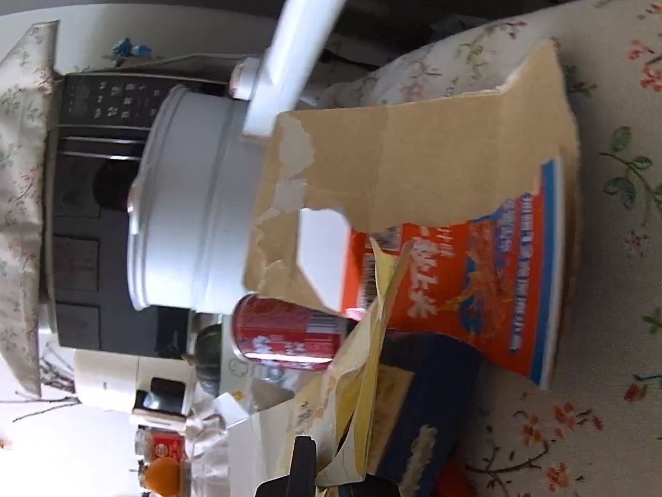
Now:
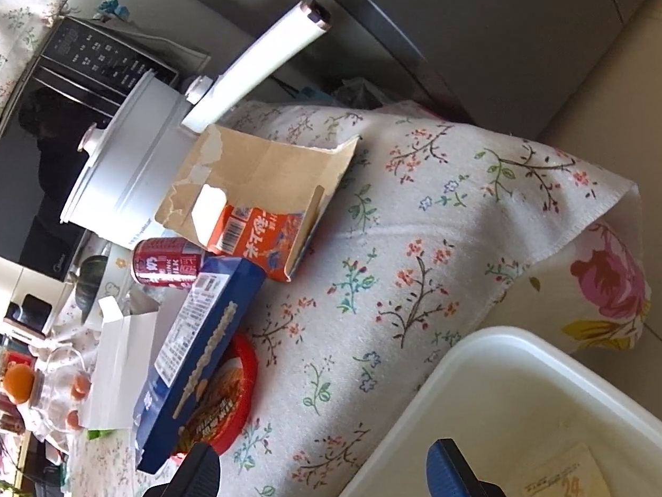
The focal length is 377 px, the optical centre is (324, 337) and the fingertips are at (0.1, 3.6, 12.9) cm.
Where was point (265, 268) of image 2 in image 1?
[461, 336]
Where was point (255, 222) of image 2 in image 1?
[413, 251]
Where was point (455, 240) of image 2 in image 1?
out of view
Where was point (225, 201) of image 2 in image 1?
[348, 228]
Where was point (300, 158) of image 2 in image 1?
[447, 117]
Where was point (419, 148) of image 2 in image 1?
out of view
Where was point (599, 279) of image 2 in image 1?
out of view
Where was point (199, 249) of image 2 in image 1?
[332, 320]
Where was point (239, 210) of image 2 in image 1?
[378, 236]
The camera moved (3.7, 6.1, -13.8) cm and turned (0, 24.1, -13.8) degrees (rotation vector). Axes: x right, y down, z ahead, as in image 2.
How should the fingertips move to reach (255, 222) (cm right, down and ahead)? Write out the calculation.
Match in image 1: (413, 251)
Lens distortion: too large to triangulate
Estimated depth ~ 31.3 cm
Right of the camera ~ -6.0 cm
Down from the camera ~ -9.9 cm
Offset = (right, down, depth) - fingertips = (-6.0, -9.9, 31.3) - (0.1, 3.6, 12.9) = (-6.1, -13.5, 18.4) cm
Is that point where the fingertips would close? no
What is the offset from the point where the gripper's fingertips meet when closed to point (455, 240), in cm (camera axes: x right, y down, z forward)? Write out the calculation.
Match in image 1: out of view, so can't triangulate
Estimated depth ~ 18.5 cm
Right of the camera ~ 6.9 cm
Down from the camera ~ -5.1 cm
Offset = (right, down, depth) - fingertips = (6.9, -5.1, 18.5) - (0.1, 3.6, 12.9) = (6.8, -8.7, 5.6) cm
Is that point where the fingertips would close? no
